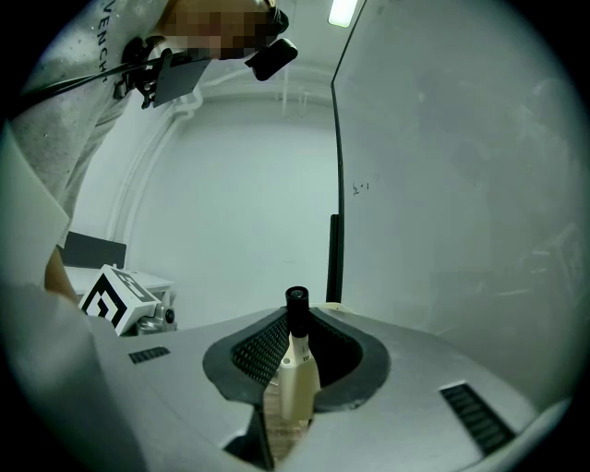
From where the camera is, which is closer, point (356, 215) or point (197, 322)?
point (356, 215)

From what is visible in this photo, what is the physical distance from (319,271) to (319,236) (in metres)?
0.319

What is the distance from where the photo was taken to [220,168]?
1.341 m

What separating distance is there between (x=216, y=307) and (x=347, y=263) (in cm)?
137.2

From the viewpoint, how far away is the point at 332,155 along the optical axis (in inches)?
57.80

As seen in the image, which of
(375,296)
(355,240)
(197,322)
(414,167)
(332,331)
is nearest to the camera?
(332,331)

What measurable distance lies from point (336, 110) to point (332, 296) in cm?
49.4

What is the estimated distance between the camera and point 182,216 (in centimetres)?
122.7

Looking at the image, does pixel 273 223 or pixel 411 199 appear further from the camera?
pixel 273 223

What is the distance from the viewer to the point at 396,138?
122 millimetres

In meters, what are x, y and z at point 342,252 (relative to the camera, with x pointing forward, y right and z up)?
(0.240, 0.084, -0.030)

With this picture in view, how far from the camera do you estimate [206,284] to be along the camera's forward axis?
1.151m

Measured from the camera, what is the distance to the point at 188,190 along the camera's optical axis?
1274 millimetres

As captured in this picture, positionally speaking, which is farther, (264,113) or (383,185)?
(264,113)

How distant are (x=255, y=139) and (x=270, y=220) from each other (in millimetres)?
1041

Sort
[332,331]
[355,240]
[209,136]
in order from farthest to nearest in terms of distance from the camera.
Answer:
1. [209,136]
2. [355,240]
3. [332,331]

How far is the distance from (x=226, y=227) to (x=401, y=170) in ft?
4.471

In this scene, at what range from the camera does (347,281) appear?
210mm

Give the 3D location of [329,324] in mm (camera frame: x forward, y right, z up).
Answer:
(77, 21, -55)

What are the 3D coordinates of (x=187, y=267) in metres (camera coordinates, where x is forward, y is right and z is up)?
(1.158, -1.046, -0.306)

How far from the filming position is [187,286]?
3.702ft

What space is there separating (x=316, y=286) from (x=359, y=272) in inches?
44.49

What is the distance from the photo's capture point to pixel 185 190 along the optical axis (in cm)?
127.1
